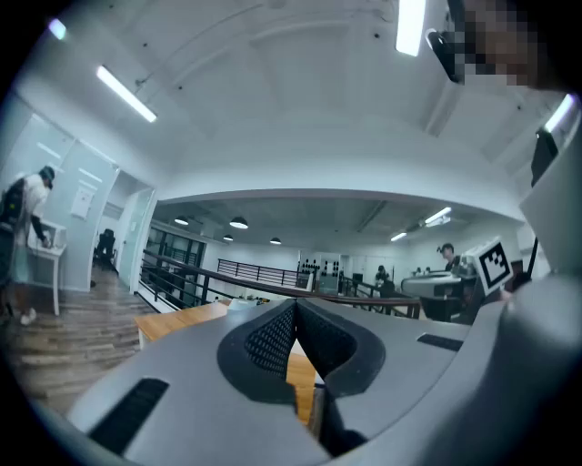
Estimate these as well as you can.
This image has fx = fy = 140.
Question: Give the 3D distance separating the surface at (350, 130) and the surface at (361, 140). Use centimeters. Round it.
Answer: 26

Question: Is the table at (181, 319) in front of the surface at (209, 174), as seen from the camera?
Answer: yes

